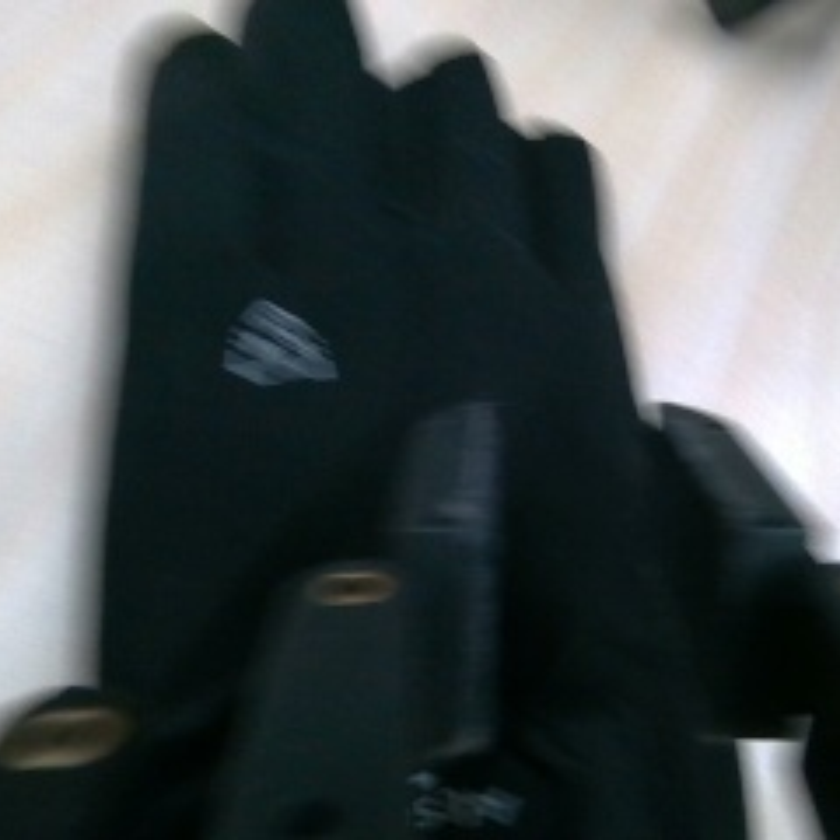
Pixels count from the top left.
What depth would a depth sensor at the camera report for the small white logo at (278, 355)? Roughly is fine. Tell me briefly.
Estimated at 16 centimeters.

